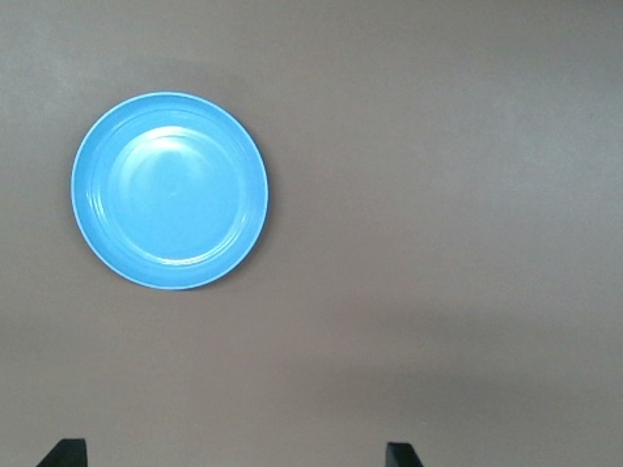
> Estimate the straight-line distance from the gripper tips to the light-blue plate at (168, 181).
16.0 inches
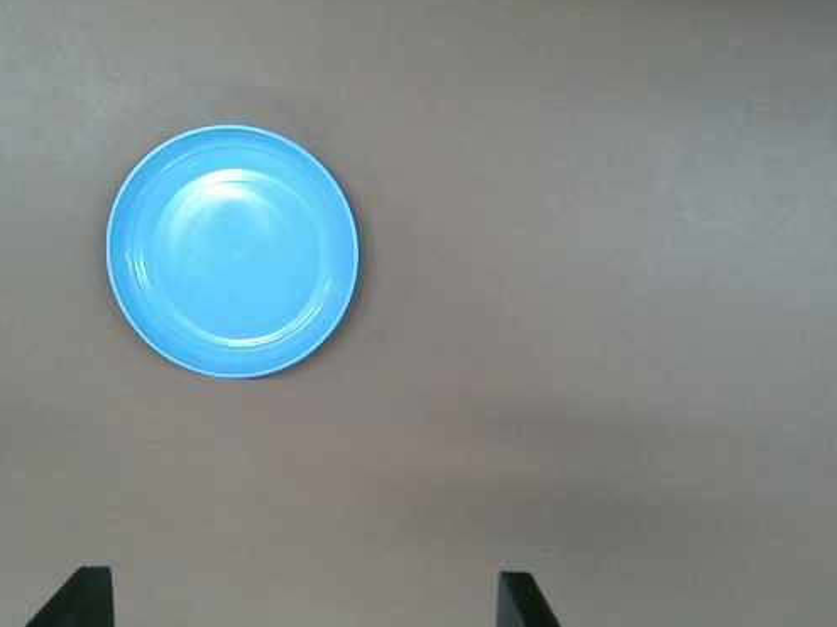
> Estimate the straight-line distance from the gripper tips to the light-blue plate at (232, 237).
16.0 inches
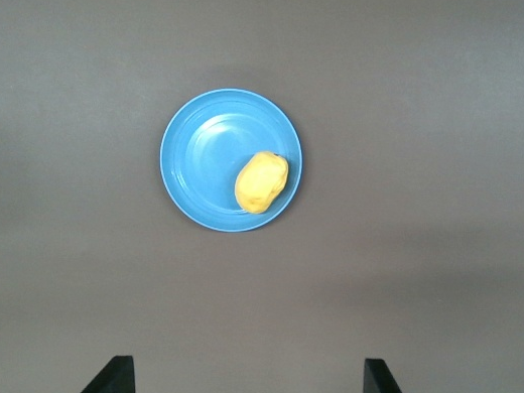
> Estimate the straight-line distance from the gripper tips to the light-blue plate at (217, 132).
17.4 inches
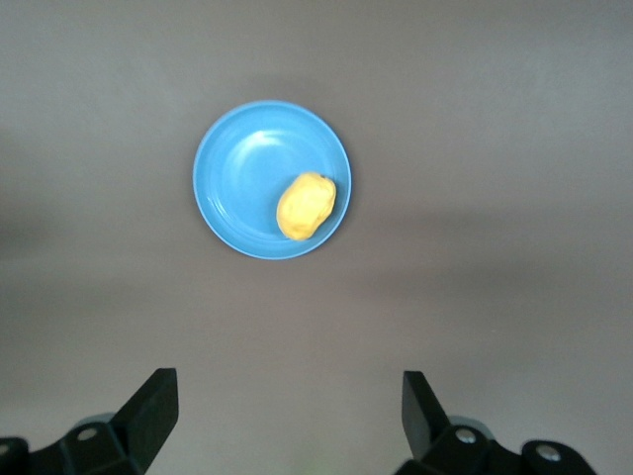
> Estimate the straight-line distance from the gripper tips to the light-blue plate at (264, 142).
14.8 inches
